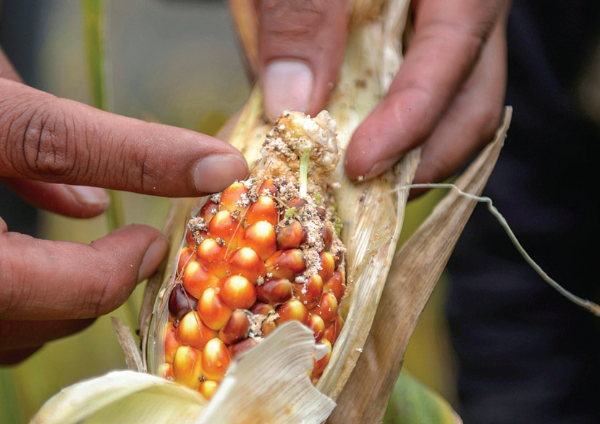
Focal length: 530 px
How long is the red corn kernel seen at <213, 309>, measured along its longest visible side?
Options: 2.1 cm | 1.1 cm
1.1 cm
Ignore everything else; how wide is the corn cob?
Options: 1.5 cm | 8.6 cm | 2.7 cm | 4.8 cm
4.8 cm
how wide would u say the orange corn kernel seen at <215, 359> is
0.7 cm
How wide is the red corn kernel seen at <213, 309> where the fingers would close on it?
0.8 cm
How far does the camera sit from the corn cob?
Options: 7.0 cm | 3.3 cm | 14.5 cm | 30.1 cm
14.5 cm
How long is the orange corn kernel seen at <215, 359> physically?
1.1 cm
